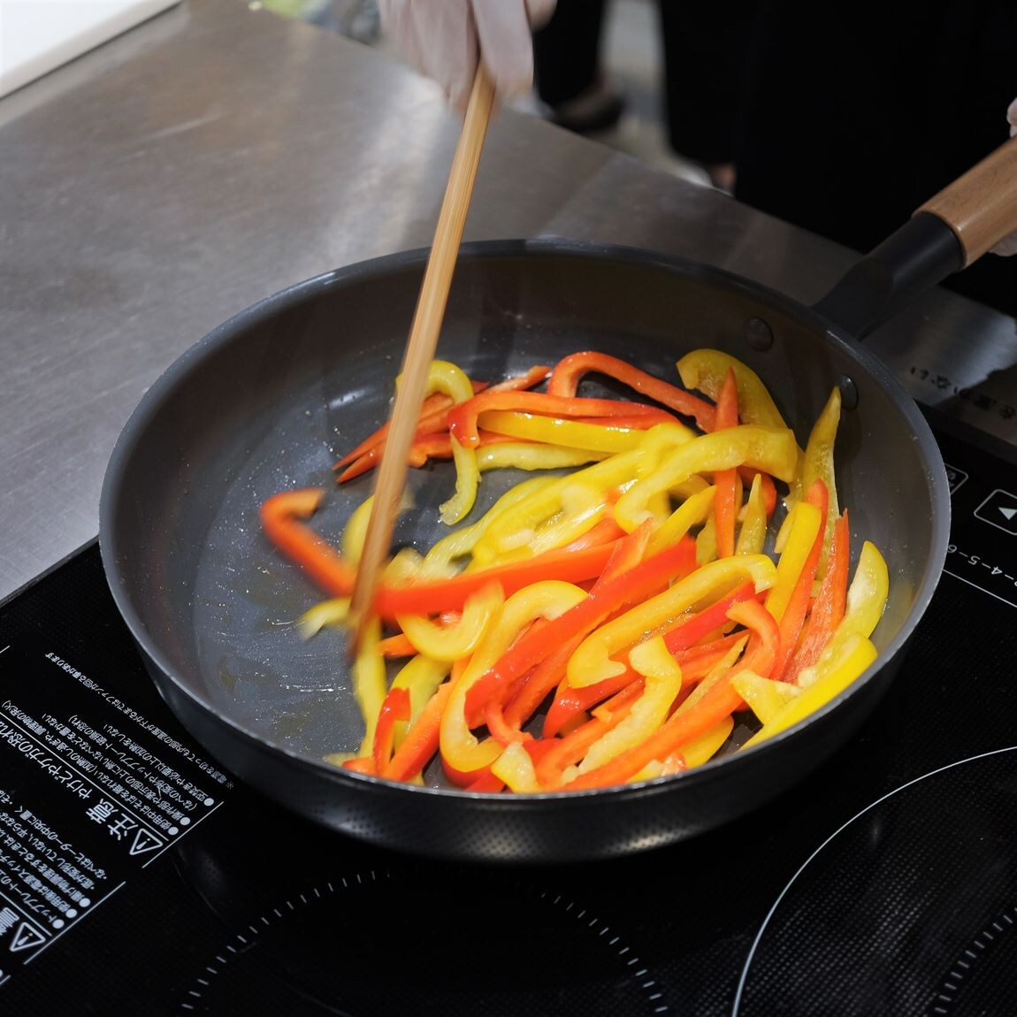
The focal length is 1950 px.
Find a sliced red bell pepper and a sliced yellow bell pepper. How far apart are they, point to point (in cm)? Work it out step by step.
Sliced red bell pepper: pixel (494, 574), depth ≈ 61.0 cm
Sliced yellow bell pepper: pixel (661, 615), depth ≈ 60.1 cm
Offset in the image plane ≈ 5.3 cm
Depth offset = 61.0 − 60.1 = 0.9 cm
Straight-line distance = √(offset in the image plane² + depth offset²) = √(5.3² + 0.9²) = 5.4 cm
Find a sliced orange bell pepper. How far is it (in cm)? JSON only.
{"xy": [583, 619], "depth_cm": 59.4}
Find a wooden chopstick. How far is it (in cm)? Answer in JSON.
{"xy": [421, 352], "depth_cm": 59.7}
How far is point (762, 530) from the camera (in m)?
0.636
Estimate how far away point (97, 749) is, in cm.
58.2
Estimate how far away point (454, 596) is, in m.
0.607
